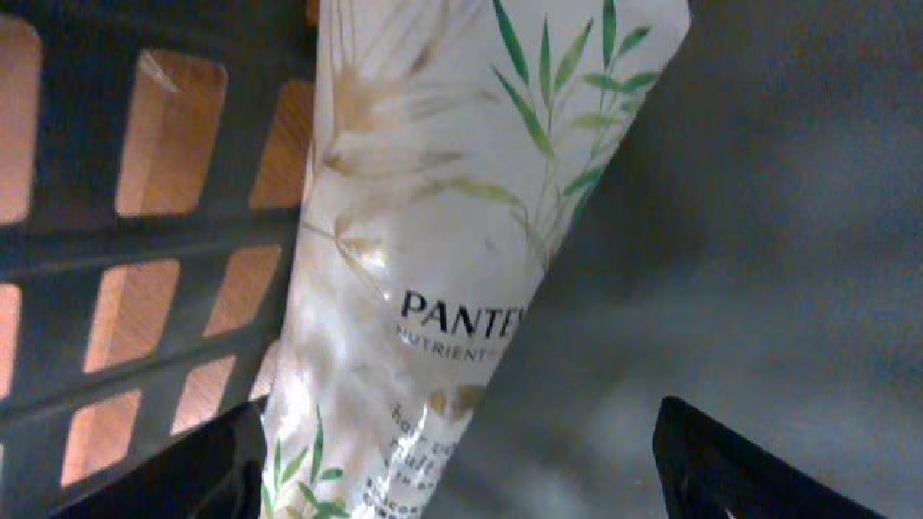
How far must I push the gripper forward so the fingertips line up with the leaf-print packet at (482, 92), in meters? 0.005 meters
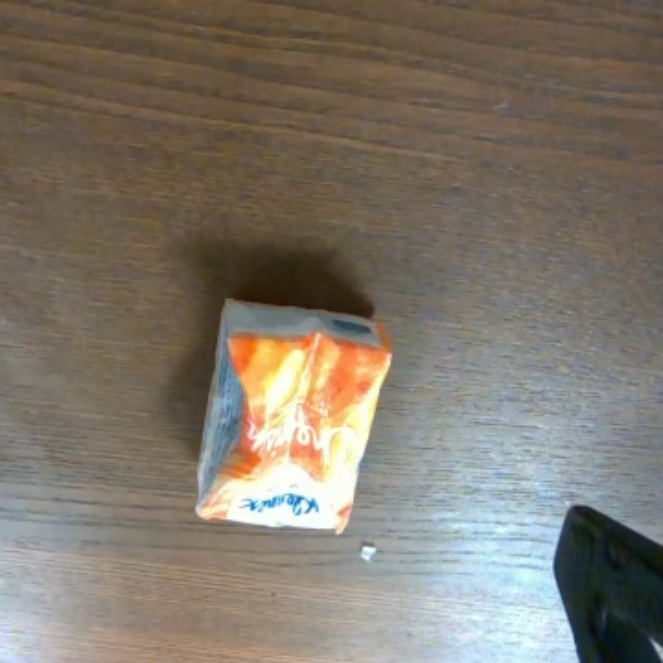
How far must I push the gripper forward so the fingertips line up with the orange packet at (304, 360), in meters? 0.083 meters
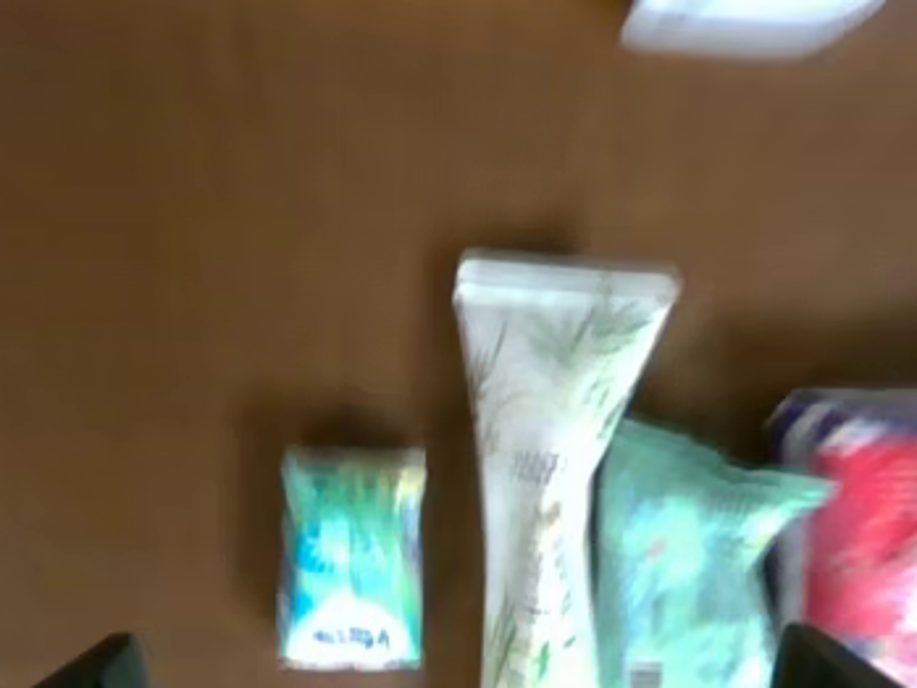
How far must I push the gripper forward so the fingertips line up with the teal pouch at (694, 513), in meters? 0.186 meters
